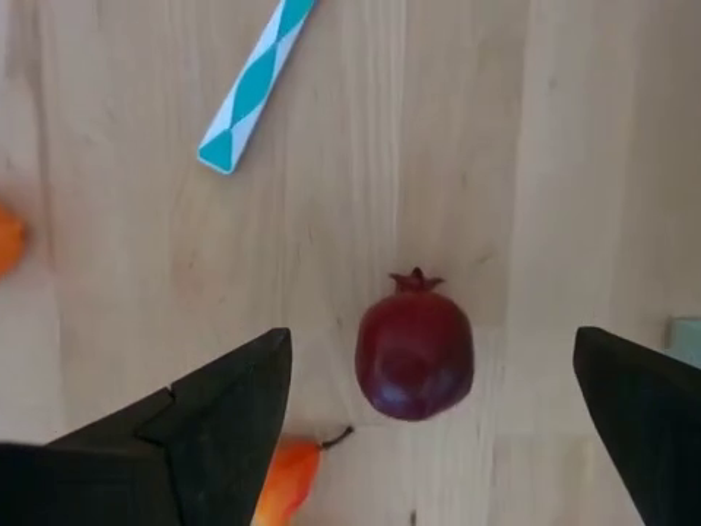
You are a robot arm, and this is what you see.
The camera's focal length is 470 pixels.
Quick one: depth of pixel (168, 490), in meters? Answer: approximately 0.060 meters
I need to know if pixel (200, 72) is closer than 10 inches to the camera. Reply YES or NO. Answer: YES
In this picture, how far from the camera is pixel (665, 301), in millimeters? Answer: approximately 195 millimeters
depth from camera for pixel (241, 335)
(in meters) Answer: approximately 0.203 meters
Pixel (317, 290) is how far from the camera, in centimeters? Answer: approximately 19.9 centimeters
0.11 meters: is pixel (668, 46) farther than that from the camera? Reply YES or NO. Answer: YES
